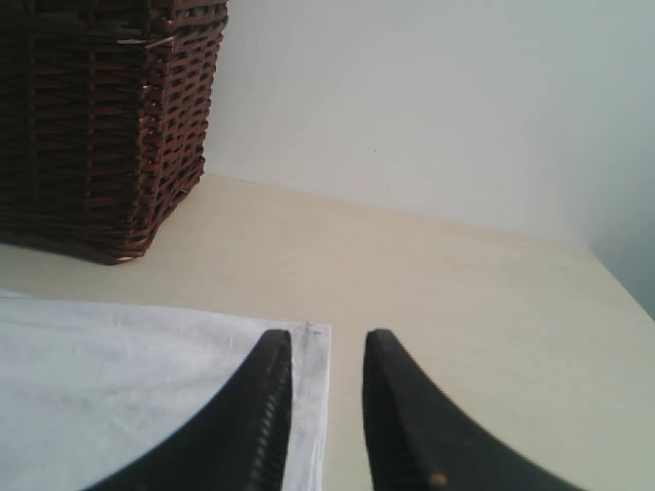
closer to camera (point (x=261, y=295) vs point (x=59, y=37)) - point (x=59, y=37)
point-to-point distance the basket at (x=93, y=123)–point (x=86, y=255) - 5.0 inches
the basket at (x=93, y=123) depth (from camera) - 15.8 inches
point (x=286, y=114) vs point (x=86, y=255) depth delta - 6.6 inches
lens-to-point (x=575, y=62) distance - 23.0 inches
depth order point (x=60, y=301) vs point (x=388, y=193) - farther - point (x=388, y=193)
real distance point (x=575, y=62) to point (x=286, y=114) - 13.5 inches
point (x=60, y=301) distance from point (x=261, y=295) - 6.4 inches
